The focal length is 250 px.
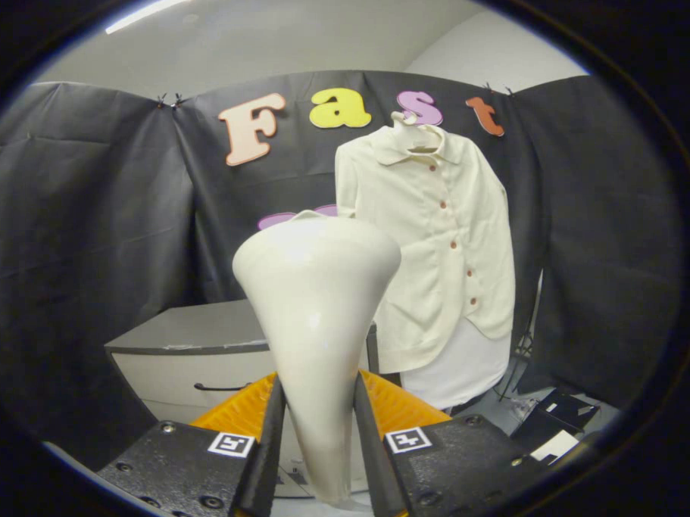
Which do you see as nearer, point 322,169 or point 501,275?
point 501,275

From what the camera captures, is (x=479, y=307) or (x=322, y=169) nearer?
(x=479, y=307)

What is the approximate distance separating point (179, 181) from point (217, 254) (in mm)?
326

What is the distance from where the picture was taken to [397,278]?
47.4 cm

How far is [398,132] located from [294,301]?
0.534 m

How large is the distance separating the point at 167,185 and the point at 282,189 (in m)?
0.392

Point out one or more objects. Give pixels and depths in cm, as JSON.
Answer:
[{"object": "cream shirt", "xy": [437, 238], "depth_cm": 49.0}, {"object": "drawer cabinet", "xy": [187, 359], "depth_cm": 32.0}]

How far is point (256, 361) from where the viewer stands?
329 mm

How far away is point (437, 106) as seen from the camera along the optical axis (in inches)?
32.07

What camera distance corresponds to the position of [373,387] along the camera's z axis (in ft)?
0.366

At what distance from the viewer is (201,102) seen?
669 millimetres

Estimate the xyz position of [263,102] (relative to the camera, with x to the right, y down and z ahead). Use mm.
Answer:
(-277, -669, 706)

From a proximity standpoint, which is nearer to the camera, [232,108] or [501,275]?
[501,275]

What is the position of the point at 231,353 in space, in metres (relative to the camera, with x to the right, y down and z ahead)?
(-0.173, 0.168, 0.328)

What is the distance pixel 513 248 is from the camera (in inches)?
34.14

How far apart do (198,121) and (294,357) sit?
1.011 metres

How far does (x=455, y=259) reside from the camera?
49.1 cm

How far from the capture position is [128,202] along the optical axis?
505 mm
